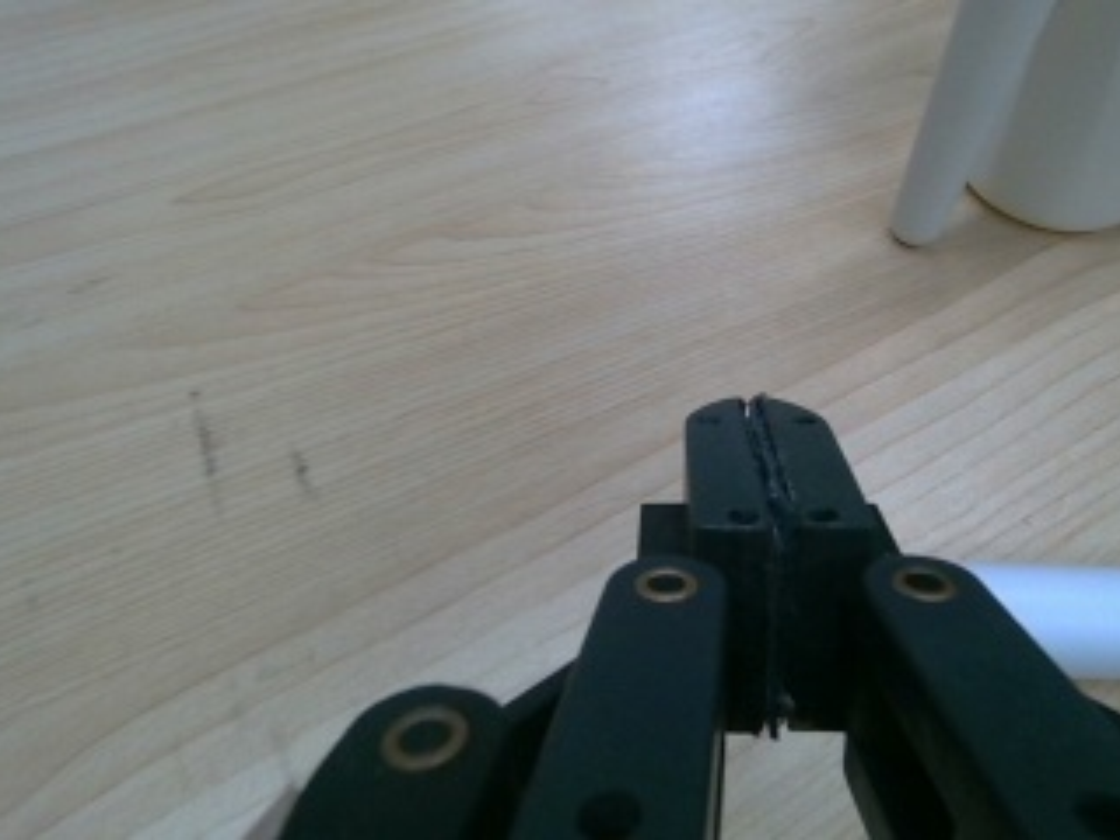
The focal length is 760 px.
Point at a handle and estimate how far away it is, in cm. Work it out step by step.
Position in the image: (960, 131)
Edges: (929, 100), (996, 128)
Apparent span = sqrt((996 - 929)**2 + (128 - 100)**2) = 73 px
Real span ~ 2.0 cm
Depth = focal length * real span / apparent span = 760 * 2.0 / 73 = 20.8 cm
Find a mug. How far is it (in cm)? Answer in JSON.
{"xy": [1083, 89], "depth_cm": 21.5}
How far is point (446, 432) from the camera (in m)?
0.203
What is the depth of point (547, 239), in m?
0.243
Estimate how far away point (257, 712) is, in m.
0.163
